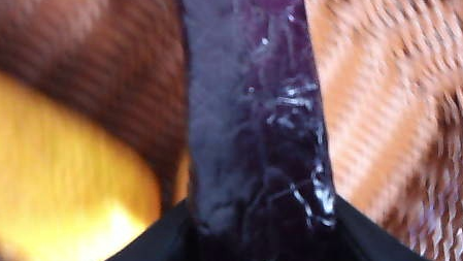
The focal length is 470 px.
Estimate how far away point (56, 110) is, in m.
0.185
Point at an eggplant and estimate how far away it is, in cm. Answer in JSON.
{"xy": [250, 122], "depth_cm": 9.9}
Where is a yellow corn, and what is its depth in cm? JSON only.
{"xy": [19, 162], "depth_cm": 17.2}
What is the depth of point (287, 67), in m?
0.103
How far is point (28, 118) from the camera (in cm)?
17.7
